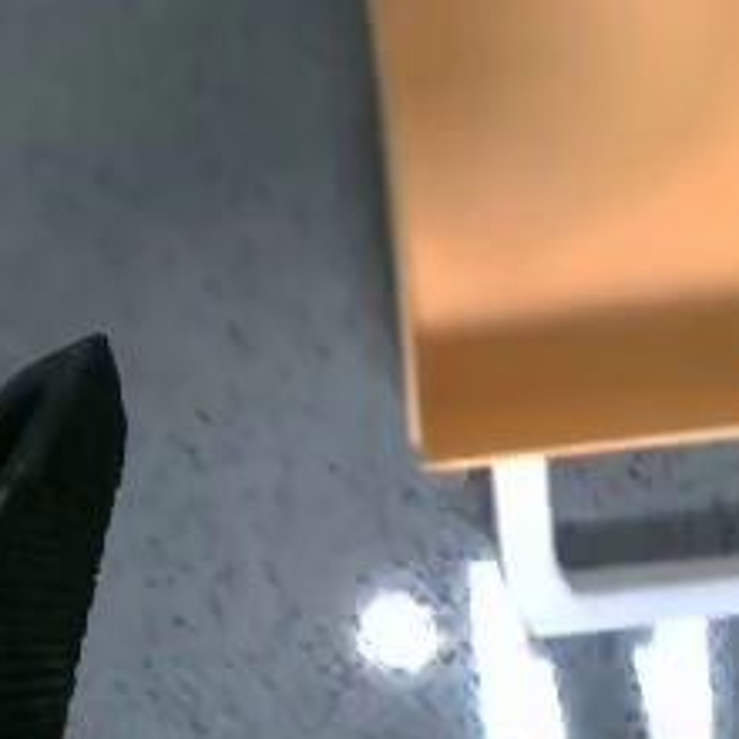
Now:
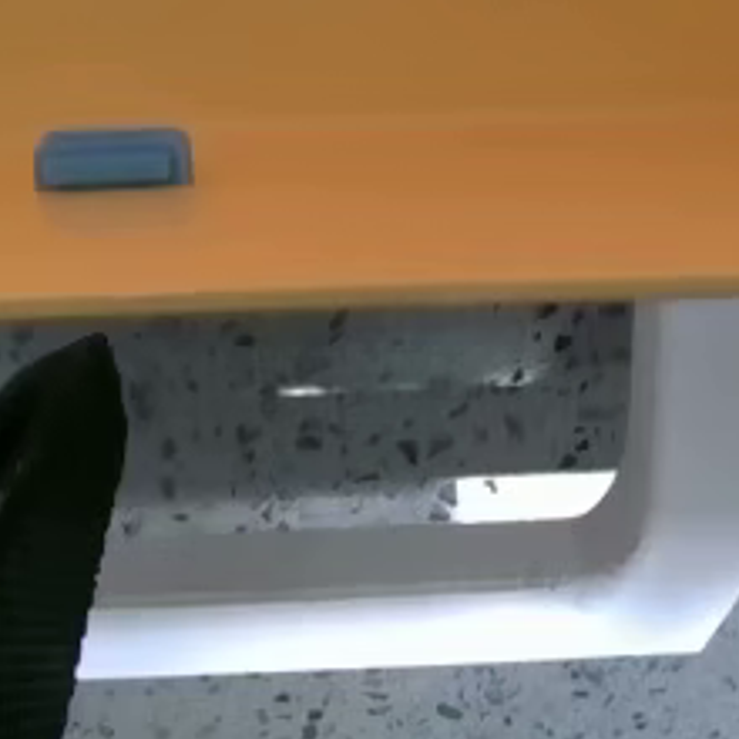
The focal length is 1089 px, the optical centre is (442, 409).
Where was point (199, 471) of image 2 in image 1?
out of view
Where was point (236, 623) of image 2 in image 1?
out of view
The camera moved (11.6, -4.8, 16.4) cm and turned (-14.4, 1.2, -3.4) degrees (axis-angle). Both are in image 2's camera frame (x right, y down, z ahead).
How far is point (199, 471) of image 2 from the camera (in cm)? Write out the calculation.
Same point in image 1: out of view, so can't triangulate
Depth ≈ 15.6 cm
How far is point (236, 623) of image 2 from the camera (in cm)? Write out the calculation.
Same point in image 1: out of view, so can't triangulate
Depth ≈ 12.7 cm
